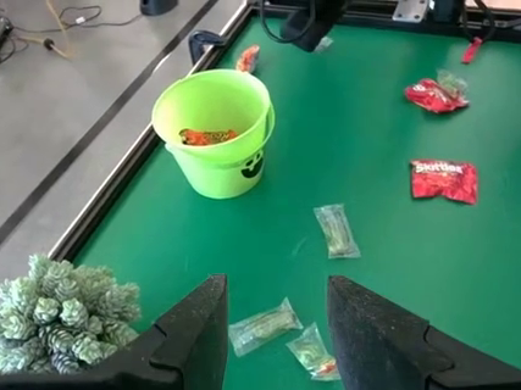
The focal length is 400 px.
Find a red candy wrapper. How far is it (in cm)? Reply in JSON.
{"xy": [447, 178], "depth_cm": 50.7}
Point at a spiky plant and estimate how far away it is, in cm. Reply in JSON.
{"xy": [56, 328], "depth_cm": 32.7}
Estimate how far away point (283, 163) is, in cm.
56.9
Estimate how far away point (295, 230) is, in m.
0.502
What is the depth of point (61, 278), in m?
0.345
